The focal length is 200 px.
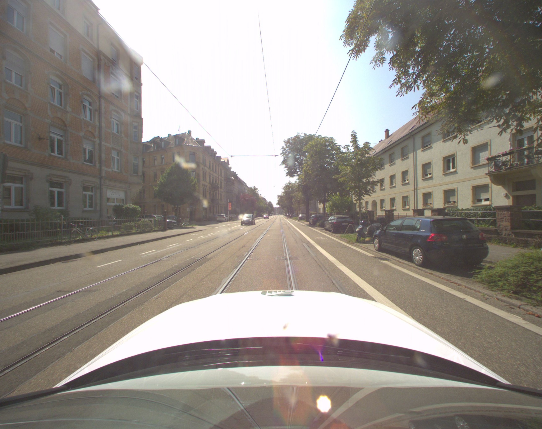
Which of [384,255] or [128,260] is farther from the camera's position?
[384,255]

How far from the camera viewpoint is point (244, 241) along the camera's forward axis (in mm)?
11327

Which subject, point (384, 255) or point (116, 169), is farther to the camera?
point (116, 169)

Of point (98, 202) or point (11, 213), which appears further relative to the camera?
point (98, 202)

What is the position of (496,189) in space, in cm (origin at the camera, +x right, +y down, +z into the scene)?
(1557, -168, 1425)

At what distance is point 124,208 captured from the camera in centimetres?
1764

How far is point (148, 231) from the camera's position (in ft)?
54.8

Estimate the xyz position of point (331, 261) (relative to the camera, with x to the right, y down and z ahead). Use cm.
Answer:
(183, 154, 657)

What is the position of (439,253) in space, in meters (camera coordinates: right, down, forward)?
(4.56, 1.11, 5.60)

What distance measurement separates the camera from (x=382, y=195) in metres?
30.1

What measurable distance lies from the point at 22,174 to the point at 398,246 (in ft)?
72.9

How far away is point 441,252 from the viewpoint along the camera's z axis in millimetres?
5599

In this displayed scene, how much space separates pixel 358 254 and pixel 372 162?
8.22 meters

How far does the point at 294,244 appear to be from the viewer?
10.3 metres

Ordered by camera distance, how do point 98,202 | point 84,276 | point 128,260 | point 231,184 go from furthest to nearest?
point 231,184 > point 98,202 > point 128,260 > point 84,276

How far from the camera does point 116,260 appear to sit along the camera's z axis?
283 inches

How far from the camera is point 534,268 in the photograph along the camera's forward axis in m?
3.86

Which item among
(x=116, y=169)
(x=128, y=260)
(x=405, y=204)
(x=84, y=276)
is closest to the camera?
(x=84, y=276)

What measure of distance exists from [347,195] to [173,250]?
719 inches

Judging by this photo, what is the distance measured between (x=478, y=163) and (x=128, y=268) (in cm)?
2284

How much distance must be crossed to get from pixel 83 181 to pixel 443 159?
3210cm

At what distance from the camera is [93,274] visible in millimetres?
5484

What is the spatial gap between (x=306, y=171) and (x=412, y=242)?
18392 mm
